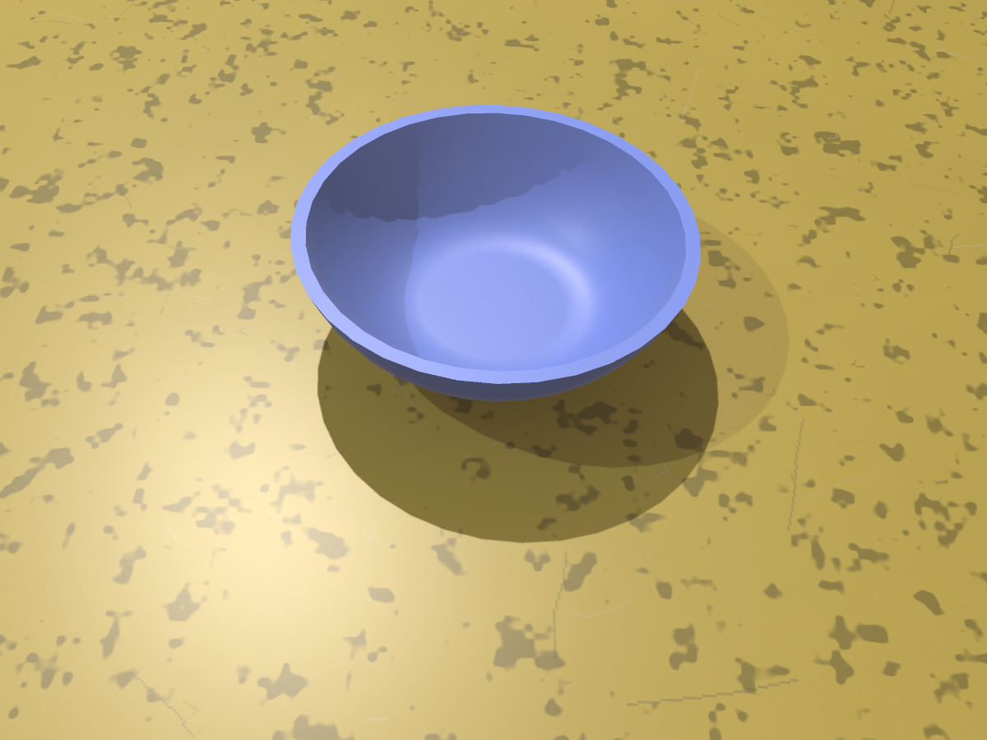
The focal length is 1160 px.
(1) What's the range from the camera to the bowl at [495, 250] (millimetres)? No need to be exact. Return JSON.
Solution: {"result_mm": 264}
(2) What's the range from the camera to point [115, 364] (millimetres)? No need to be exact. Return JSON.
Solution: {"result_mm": 243}
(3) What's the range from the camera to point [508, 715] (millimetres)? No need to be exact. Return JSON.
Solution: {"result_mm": 195}
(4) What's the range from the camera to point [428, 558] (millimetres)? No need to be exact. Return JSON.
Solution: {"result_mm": 215}
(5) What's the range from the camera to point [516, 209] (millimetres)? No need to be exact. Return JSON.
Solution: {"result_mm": 268}
